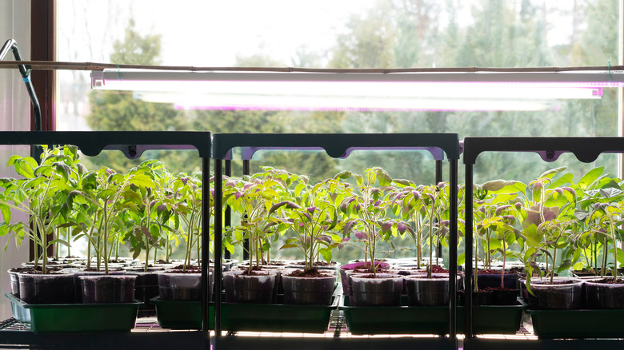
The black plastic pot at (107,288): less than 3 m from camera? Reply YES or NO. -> YES
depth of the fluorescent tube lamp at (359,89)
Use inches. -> Around 58.8 in
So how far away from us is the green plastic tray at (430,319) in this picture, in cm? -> Around 137.8 cm
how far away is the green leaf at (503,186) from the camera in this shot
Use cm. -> Around 144.5 cm
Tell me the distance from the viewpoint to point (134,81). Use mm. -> Around 1463 mm
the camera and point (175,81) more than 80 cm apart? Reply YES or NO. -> YES
